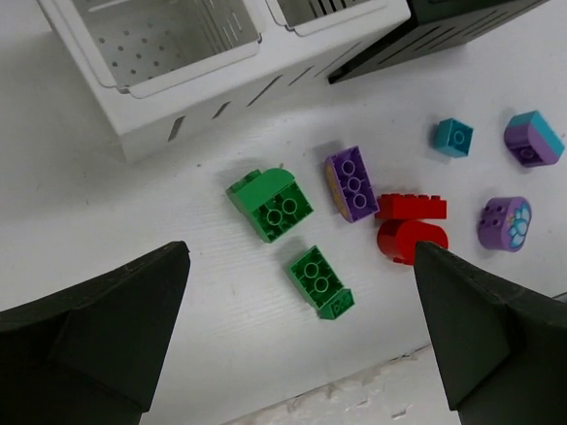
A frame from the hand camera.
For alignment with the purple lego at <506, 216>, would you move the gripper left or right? right
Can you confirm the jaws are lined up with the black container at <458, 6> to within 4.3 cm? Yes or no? no
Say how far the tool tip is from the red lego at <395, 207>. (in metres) 0.216
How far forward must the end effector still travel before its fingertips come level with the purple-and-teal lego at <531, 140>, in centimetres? 24.3
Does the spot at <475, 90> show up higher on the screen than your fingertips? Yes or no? yes
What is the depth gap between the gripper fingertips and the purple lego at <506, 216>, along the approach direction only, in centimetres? 16.6
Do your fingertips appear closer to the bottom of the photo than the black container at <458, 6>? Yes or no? yes
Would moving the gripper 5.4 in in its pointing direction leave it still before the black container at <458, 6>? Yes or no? yes
